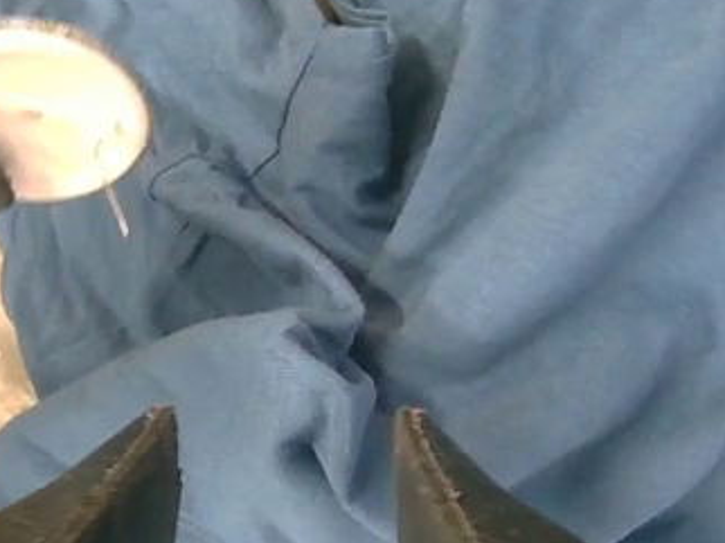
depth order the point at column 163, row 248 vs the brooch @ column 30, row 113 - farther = The point at column 163, row 248
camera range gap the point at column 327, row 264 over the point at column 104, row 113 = 60 mm
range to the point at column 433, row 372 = 219 mm
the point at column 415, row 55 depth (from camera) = 248 mm
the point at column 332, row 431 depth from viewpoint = 192 mm
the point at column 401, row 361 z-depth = 220 mm
